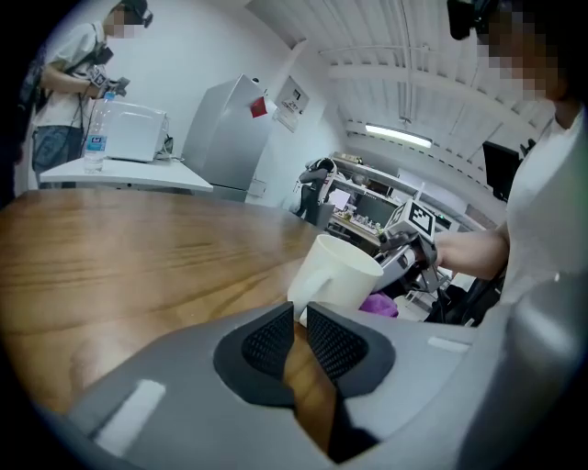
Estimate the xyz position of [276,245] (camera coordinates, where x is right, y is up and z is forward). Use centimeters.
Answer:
(-4.9, -2.7, 32.0)

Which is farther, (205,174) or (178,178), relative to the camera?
(205,174)

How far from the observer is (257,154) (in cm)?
119.9

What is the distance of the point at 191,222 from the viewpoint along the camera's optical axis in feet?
0.812

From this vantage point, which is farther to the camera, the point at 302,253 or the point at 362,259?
the point at 302,253

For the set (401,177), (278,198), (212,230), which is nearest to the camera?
(212,230)

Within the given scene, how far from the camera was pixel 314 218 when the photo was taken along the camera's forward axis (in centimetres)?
140.7

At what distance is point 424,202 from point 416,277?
344.1cm

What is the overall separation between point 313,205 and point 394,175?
3640mm

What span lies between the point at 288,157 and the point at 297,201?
92.1cm

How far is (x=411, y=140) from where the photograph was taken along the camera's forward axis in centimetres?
173.1

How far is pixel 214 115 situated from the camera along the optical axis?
2.442 ft

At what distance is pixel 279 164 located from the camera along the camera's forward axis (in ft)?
6.231

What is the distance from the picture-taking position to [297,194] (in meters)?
2.599

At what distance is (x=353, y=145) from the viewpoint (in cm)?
325.8

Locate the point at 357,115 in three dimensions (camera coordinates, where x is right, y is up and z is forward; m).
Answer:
(1.368, 2.685, 2.411)

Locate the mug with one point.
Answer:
[335, 273]

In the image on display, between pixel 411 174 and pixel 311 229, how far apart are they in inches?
159.59
